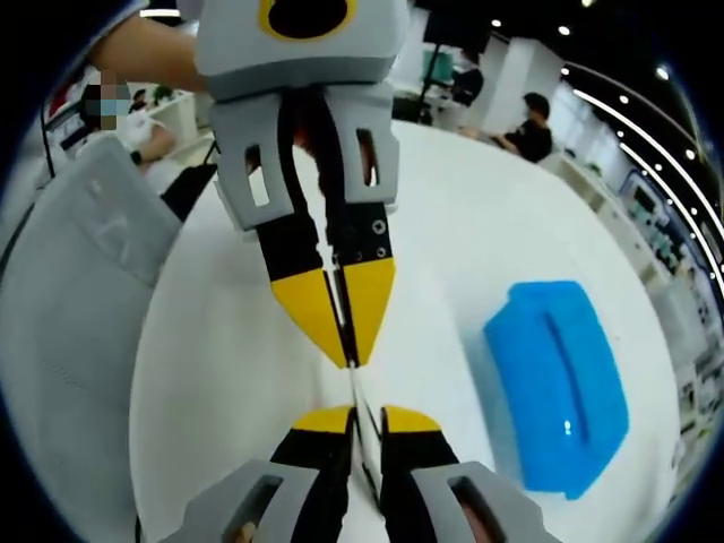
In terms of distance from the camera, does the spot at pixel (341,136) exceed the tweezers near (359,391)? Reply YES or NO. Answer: NO.
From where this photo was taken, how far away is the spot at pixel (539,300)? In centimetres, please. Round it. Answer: 18 cm.
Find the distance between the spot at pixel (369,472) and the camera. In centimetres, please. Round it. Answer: 11 cm.
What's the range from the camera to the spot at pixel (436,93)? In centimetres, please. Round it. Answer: 163 cm.
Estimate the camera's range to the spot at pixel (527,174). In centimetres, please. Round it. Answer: 52 cm.
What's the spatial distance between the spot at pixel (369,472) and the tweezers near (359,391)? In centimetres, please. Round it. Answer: 5 cm.
